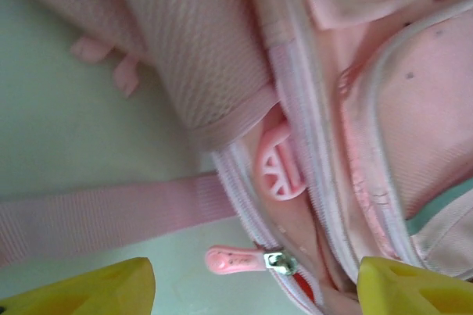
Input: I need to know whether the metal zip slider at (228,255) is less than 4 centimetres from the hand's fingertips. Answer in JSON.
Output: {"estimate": false}
